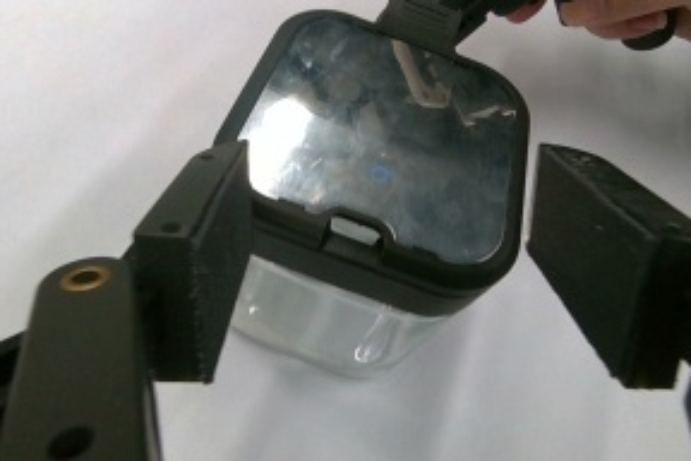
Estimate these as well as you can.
gripper opening for the black lid: 7.0 cm
the black lid observed depth: 12.9 cm
